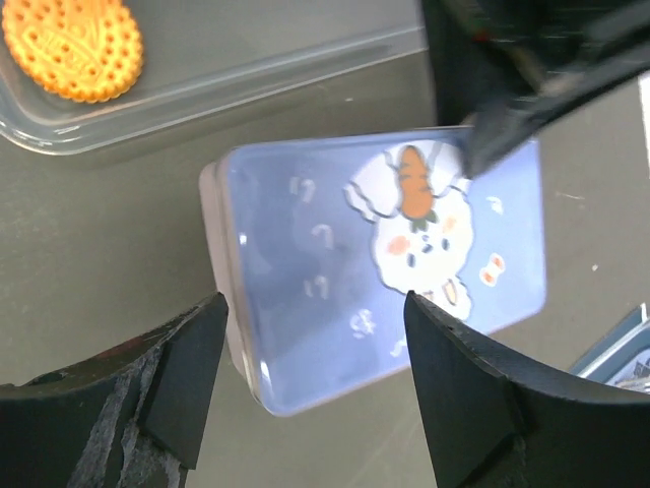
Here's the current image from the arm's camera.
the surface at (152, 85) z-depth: 18.3 centimetres
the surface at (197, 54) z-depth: 19.1 centimetres
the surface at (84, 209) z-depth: 17.6 centimetres
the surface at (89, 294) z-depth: 17.9 centimetres
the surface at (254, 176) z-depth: 15.6 centimetres
